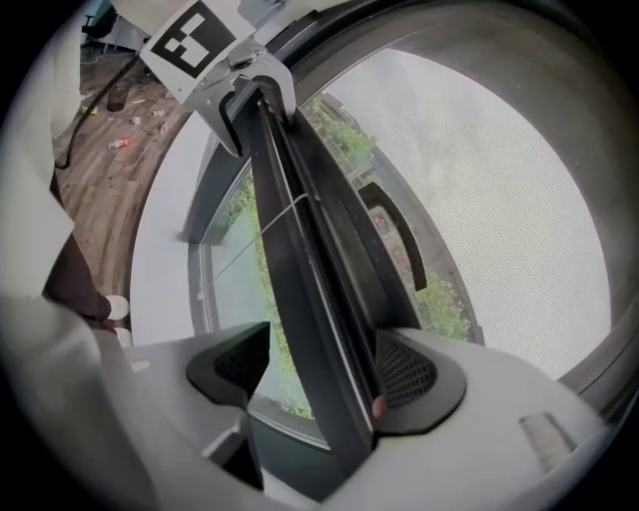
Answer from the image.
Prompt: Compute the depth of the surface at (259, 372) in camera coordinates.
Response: It's roughly 7.0 cm from the lens.

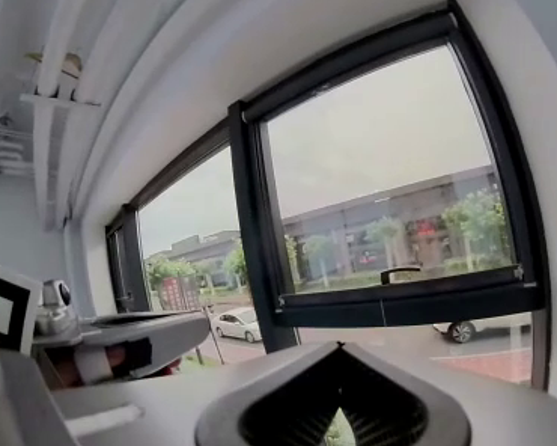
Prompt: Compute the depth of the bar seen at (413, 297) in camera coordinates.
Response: It's roughly 51.6 cm from the lens.

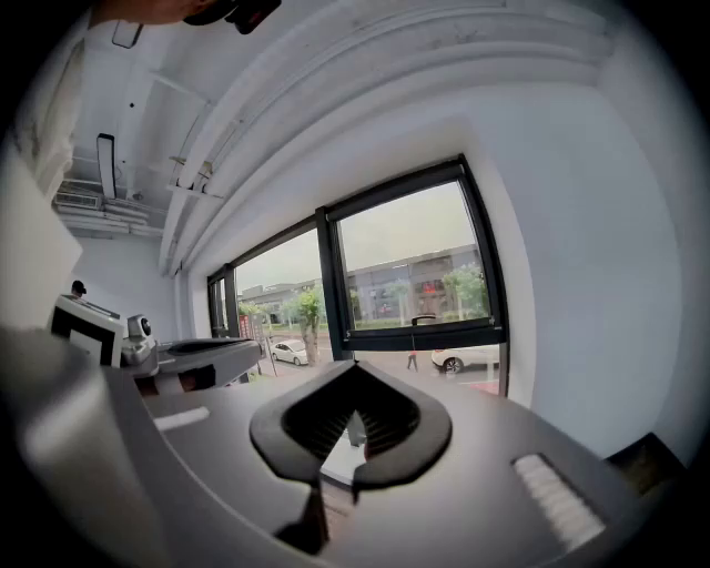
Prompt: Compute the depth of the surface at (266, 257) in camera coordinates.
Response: It's roughly 147.3 cm from the lens.

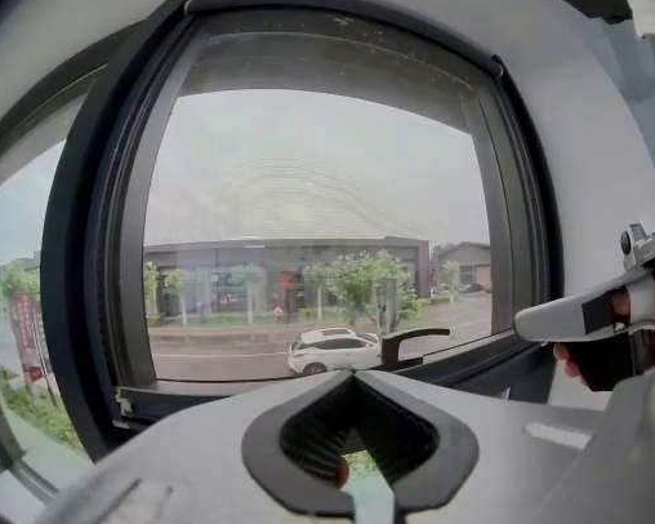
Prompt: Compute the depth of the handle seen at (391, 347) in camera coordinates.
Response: It's roughly 26.3 cm from the lens.

